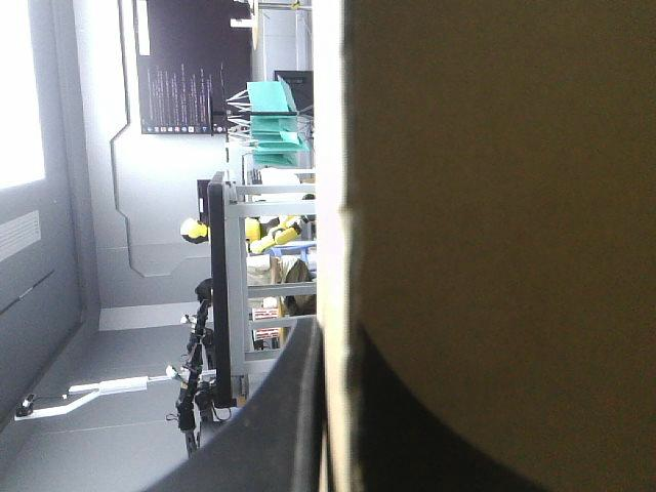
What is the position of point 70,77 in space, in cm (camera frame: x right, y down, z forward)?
(-256.5, -145.2, 517.7)

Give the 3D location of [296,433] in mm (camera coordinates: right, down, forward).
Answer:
(-4, 30, 71)

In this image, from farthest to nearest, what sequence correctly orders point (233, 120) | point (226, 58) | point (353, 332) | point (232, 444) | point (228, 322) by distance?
1. point (226, 58)
2. point (233, 120)
3. point (228, 322)
4. point (353, 332)
5. point (232, 444)

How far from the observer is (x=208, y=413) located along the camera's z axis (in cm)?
197.3

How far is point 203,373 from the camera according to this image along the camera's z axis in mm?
2047

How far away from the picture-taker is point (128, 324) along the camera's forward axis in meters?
5.772

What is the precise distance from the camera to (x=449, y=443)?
0.069 m

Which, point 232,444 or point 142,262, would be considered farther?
point 142,262

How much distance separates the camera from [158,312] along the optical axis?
5.760 meters

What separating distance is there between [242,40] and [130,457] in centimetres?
387.3

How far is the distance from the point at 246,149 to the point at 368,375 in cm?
337.8

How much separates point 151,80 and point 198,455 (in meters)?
5.632

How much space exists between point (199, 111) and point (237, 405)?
155.43 inches

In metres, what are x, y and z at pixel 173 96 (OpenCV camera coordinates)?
(-1.553, -1.283, 5.265)

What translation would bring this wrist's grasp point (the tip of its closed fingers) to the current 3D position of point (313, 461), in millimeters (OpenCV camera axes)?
(-3, 0, -54)

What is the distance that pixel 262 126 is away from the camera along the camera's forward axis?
130.82 inches

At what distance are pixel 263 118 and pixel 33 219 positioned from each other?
2673mm

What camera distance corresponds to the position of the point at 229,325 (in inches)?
68.52

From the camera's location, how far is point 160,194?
5.539 meters

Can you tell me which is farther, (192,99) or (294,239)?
(192,99)

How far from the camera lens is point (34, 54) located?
4.678 m

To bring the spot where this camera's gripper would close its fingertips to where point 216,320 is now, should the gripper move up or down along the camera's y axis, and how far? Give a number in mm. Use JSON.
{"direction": "down", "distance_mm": 306}

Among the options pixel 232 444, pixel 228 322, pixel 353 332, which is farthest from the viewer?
pixel 228 322

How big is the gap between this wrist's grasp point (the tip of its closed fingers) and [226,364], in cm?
173.4

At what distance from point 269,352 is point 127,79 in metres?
4.255

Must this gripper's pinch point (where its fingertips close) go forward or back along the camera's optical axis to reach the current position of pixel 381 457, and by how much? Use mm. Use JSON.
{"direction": "back", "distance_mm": 55}

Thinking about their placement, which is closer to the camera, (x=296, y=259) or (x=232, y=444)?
(x=232, y=444)
